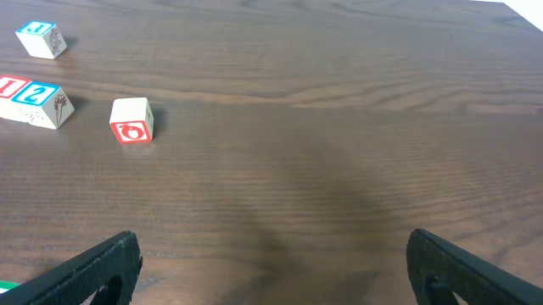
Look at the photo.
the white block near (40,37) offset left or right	10 in left
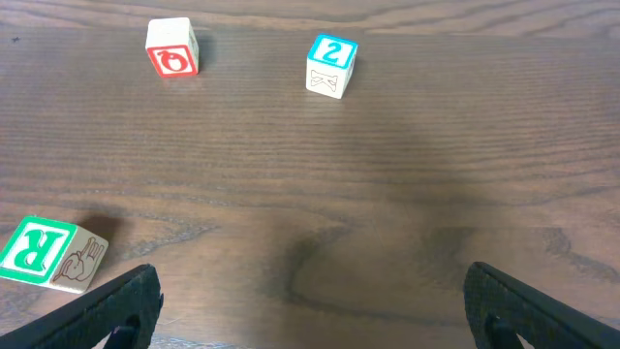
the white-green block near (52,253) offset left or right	5 in left
